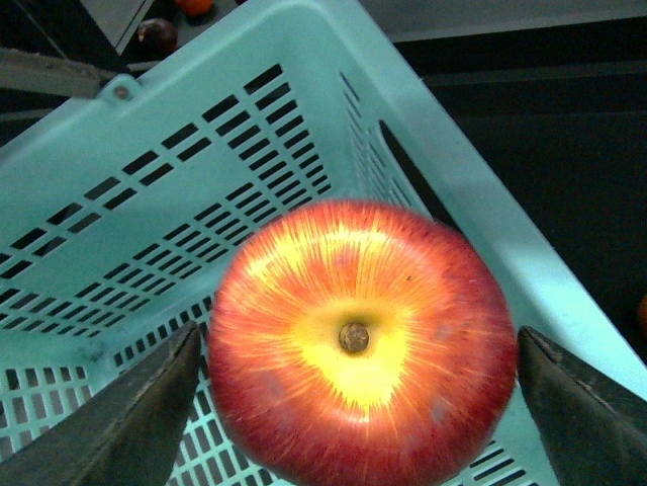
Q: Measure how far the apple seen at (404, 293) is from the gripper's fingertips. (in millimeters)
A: roughly 24mm
